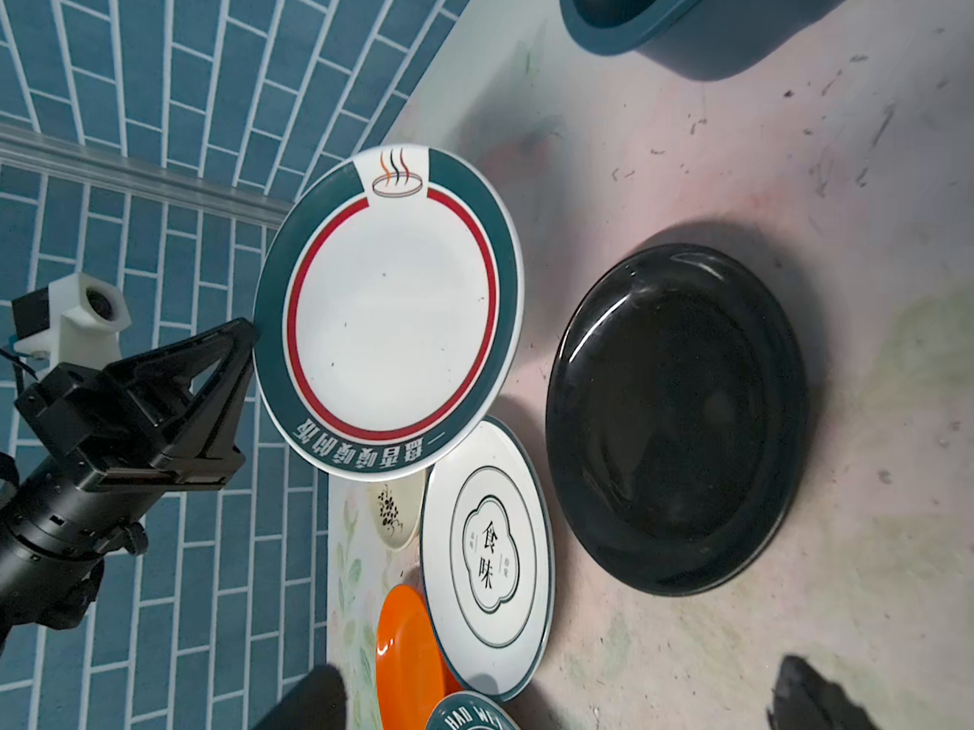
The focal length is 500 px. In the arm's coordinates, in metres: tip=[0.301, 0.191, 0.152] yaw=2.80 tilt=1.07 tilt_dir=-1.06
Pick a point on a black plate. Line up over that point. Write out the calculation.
Black plate: at (678, 388)
Spot straight below the gripper: (862, 589)
Gap right in the picture ≈ -0.069 m
Gap up in the picture ≈ 0.076 m
Picture right, in the arm's axes = (cos(yaw), sin(yaw)) = (cos(2.80), sin(2.80)) = (-0.942, 0.335)
Picture up, in the arm's axes = (-sin(yaw), cos(yaw)) = (-0.335, -0.942)
Move = gap right · picture right + gap up · picture up = -0.069 · (-0.942, 0.335) + 0.076 · (-0.335, -0.942) = (0.040, -0.095) m
Goal = tip + move = (0.301, 0.191) + (0.040, -0.095) = (0.341, 0.096) m
Length of the move = √(0.040² + (-0.095)²) = 0.103 m
Lined up already (within 0.02 m)? 0.103 ≥ 0.02, so no
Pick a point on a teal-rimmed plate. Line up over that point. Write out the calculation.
Teal-rimmed plate: at (388, 305)
Spot straight below the gripper: (862, 589)
Gap right in the picture ≈ -0.211 m
Gap up in the picture ≈ 0.135 m
Picture right, in the arm's axes = (cos(yaw), sin(yaw)) = (cos(2.80), sin(2.80)) = (-0.942, 0.335)
Picture up, in the arm's axes = (-sin(yaw), cos(yaw)) = (-0.335, -0.942)
Move = gap right · picture right + gap up · picture up = -0.211 · (-0.942, 0.335) + 0.135 · (-0.335, -0.942) = (0.154, -0.198) m
Goal = tip + move = (0.301, 0.191) + (0.154, -0.198) = (0.455, -0.007) m
Length of the move = √(0.154² + (-0.198)²) = 0.251 m
Lined up already (within 0.02 m)? 0.251 ≥ 0.02, so no
